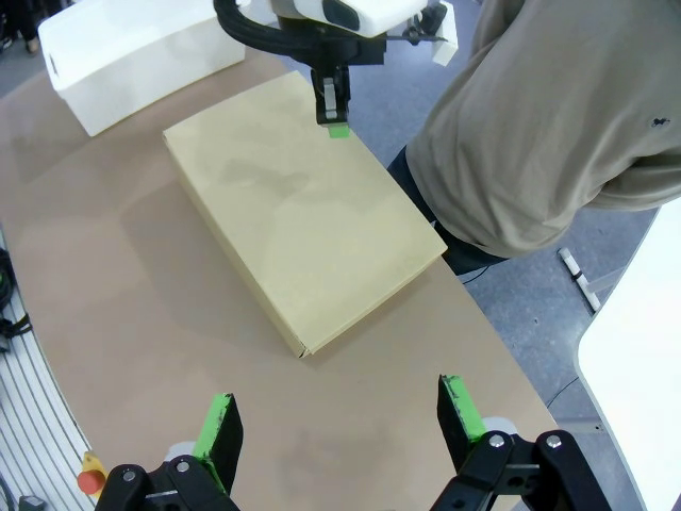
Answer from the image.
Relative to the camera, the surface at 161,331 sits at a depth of 49cm.
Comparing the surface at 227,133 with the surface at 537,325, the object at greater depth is the surface at 537,325.
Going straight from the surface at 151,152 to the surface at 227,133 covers 20cm.
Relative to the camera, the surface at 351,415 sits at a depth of 50cm.
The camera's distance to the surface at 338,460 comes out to 48cm.
